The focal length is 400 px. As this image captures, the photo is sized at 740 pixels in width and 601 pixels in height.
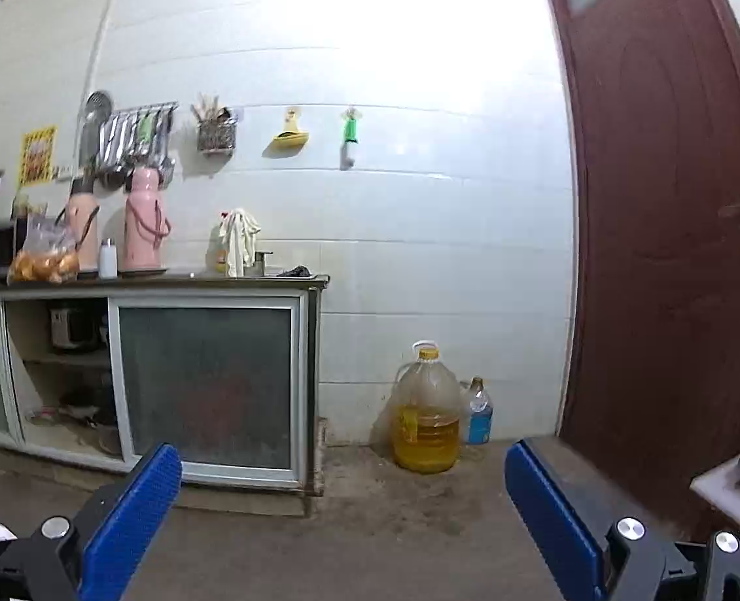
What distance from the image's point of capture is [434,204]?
1.673 m

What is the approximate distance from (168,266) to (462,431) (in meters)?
1.439

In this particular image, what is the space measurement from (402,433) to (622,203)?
129.6 centimetres

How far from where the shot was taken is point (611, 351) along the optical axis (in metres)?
1.422

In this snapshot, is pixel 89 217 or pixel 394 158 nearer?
pixel 89 217

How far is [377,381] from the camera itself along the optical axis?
1705 millimetres

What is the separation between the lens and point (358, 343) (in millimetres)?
1685

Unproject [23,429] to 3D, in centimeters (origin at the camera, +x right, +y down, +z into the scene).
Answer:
(-130.9, 46.8, 103.6)

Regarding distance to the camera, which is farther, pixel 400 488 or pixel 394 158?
pixel 394 158

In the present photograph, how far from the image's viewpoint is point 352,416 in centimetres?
170.7

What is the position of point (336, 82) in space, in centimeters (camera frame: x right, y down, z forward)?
(-13.3, -96.6, 158.2)

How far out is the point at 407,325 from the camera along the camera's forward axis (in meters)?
1.700

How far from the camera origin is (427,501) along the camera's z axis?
1.265 metres

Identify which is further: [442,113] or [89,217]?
[442,113]

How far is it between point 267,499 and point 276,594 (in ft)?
1.211

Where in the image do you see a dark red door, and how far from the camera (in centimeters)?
(666, 198), 110.0 centimeters

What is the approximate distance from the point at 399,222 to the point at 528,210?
0.613 meters

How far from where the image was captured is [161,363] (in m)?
1.069
